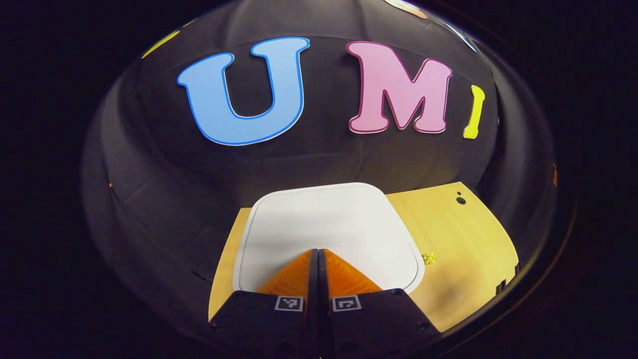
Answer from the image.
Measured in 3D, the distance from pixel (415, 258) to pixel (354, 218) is 9.5 centimetres.
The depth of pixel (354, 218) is 19.2 centimetres.
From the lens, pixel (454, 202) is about 53.6 centimetres away.
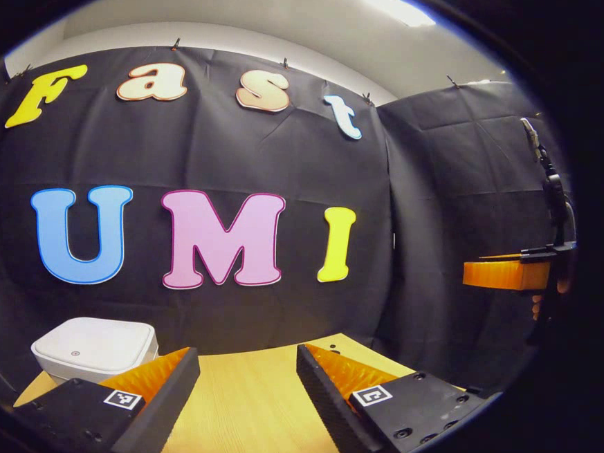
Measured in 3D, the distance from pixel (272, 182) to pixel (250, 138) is 17.0 centimetres.
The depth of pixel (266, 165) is 64.3 centimetres.
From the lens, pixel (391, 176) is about 94.5 centimetres away.
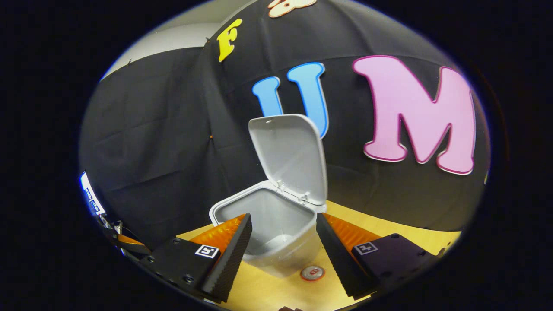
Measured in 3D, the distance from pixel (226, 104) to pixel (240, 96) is 18.0 centimetres.
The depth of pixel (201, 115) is 81.3 centimetres.
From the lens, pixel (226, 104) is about 82.6 centimetres away.
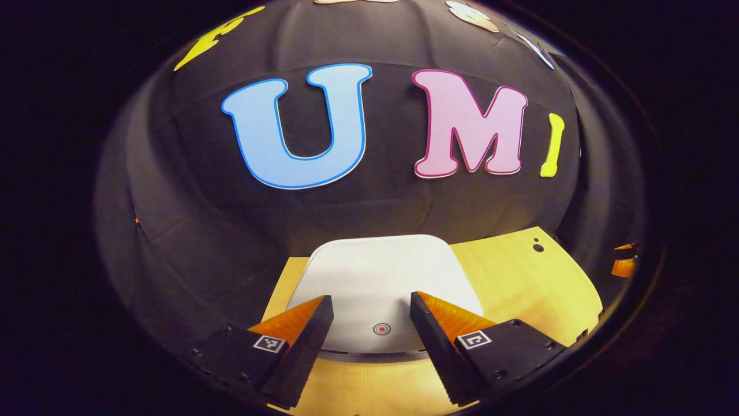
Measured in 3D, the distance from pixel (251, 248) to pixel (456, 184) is 69.6 centimetres.
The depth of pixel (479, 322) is 7.6 centimetres.
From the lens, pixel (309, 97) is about 29.1 centimetres away.
